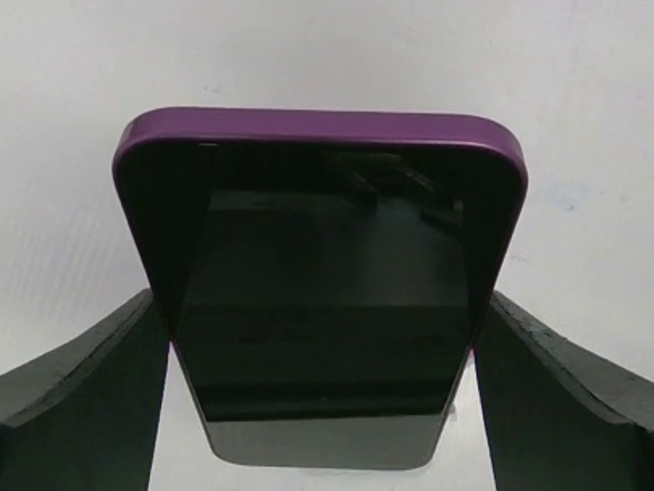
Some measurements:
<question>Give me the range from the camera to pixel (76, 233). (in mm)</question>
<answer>300 millimetres</answer>
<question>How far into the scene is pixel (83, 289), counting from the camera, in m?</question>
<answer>0.298 metres</answer>
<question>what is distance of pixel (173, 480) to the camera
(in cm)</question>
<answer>29.5 centimetres</answer>
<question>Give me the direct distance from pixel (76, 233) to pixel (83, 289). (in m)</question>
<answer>0.027 metres</answer>
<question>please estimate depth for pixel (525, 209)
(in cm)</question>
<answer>31.3 centimetres</answer>
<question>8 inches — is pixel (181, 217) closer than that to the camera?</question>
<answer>yes</answer>
